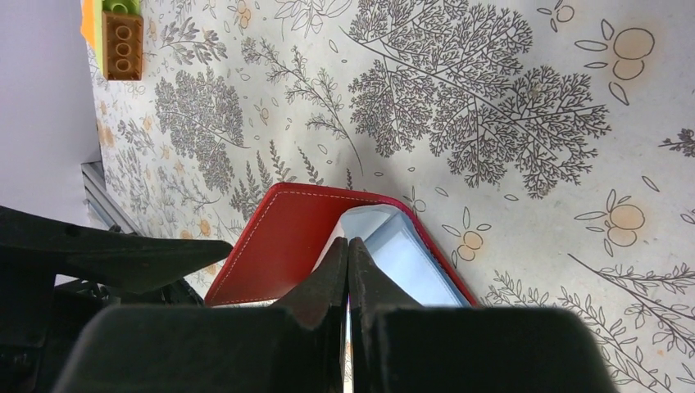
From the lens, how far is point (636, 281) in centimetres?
13.1

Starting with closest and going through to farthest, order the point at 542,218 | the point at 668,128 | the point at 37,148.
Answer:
the point at 668,128 → the point at 542,218 → the point at 37,148

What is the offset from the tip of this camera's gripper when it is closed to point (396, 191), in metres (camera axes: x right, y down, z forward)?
(0.025, -0.023, 0.043)

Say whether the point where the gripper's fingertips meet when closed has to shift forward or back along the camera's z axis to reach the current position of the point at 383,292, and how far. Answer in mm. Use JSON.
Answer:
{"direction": "back", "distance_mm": 63}

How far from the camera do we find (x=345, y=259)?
114 millimetres

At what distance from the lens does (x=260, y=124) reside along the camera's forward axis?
0.837ft

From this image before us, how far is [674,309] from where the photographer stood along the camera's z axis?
0.126m

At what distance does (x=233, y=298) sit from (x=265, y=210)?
0.066m

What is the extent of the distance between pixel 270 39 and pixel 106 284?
0.179 metres

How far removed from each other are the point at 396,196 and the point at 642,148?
0.349 ft

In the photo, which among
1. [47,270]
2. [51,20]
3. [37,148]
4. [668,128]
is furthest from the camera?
[37,148]

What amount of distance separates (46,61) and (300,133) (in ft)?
1.694

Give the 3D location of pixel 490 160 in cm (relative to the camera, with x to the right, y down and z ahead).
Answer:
(6.2, -1.8, 15.6)

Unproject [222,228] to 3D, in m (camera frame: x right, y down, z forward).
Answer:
(-0.120, 0.026, 0.330)

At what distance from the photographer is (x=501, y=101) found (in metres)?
0.147

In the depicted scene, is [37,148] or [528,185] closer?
[528,185]

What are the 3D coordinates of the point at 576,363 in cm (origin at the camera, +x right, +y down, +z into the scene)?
(1.9, 1.4, 3.0)

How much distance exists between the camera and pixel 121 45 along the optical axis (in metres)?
0.342

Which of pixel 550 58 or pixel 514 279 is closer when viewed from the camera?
pixel 550 58

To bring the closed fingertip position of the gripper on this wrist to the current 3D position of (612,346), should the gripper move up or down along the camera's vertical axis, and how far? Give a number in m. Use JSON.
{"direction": "down", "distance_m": 0.041}

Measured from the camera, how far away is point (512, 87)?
0.469 ft

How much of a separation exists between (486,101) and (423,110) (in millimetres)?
30

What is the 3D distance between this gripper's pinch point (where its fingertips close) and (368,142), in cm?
7.0

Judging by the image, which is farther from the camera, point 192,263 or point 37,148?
point 37,148

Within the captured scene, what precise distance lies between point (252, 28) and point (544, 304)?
235mm

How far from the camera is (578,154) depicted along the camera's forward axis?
13.4cm

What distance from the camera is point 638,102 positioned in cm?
11.9
